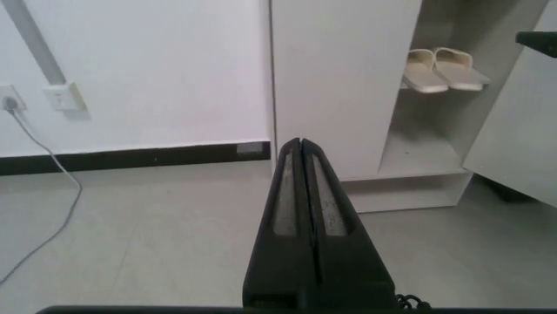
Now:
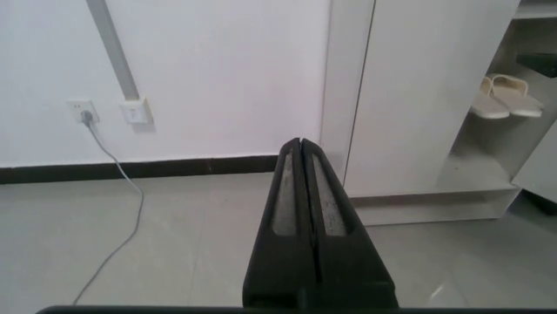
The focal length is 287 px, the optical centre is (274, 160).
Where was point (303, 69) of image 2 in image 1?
[239, 48]
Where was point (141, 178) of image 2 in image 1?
[80, 171]
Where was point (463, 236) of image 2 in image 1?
[416, 226]
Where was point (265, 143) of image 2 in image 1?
[209, 132]
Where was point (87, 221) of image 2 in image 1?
[14, 216]
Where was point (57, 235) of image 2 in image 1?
out of view
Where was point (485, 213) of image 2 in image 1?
[441, 201]
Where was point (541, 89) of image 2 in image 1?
[486, 62]
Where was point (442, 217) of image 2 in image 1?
[395, 206]
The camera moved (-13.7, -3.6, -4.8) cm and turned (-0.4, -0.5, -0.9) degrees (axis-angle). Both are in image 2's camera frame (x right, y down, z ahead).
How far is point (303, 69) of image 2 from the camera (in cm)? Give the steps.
Match in image 1: (239, 48)
Lens distortion: small
Without the rotation = (239, 48) rotated by (0.4, 0.5, 0.9) degrees = (243, 45)
Disparity in x = 243 - 303 = -60 px
Pixels from centre = 243 - 274 = -31 px
Depth = (focal length · move right - pixels from centre · move ahead) / disparity = (287 · (-13.7) - (-31) · (-4.8)) / (-60) = (-3931.9 - 148.8) / (-60) = -4080.7 / (-60) = 68.0 cm
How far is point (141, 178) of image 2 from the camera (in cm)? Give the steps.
Match in image 1: (80, 171)
Lens distortion: small
Without the rotation = (80, 171) rotated by (0.4, 0.5, 0.9) degrees = (84, 166)
Disparity in x = 84 - 141 = -57 px
Pixels from centre = 84 - 274 = -190 px
Depth = (focal length · move right - pixels from centre · move ahead) / disparity = (287 · (-13.7) - (-190) · (-4.8)) / (-57) = (-3931.9 - 912) / (-57) = -4843.9 / (-57) = 85.0 cm
